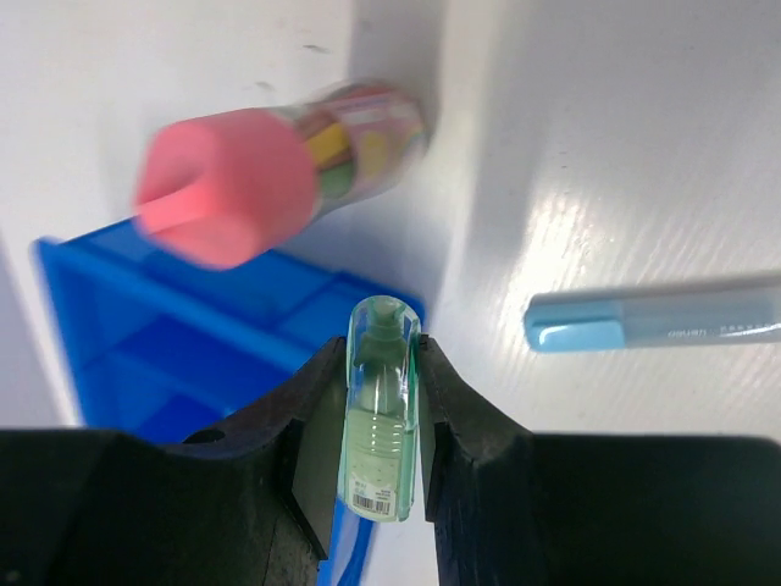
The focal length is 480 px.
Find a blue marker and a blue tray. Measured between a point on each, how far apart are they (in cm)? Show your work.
Blue marker: at (730, 311), depth ≈ 19.3 cm
Blue tray: at (142, 314), depth ≈ 32.1 cm
Difference across the image ≈ 30.9 cm
Depth difference = 32.1 - 19.3 = 12.8 cm
Distance = sqrt(difference across the image^2 + depth difference^2) = sqrt(30.9^2 + 12.8^2) = 33.4 cm
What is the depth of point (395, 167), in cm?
20.1
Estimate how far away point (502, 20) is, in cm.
19.0
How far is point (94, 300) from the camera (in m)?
0.284
